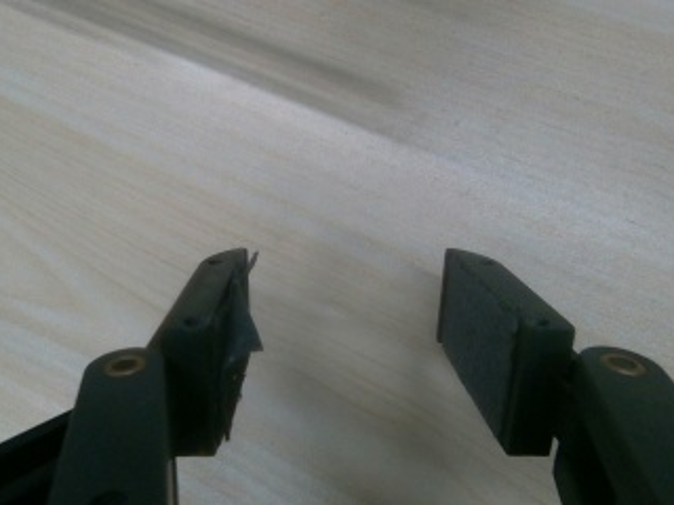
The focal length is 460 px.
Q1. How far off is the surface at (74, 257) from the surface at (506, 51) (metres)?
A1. 0.137

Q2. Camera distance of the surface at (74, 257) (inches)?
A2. 5.2

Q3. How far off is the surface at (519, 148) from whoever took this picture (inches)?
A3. 4.9

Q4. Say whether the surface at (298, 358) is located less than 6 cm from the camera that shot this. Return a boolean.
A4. False

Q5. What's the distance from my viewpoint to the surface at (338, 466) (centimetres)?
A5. 12.6

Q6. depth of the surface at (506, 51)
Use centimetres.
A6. 12.5

